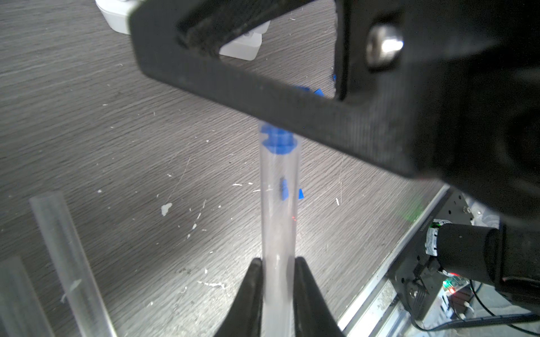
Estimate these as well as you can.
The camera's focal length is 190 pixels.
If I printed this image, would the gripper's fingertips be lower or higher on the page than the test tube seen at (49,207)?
Lower.

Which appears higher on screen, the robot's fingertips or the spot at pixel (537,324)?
The robot's fingertips.

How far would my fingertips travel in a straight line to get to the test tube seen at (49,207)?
6.7 in.

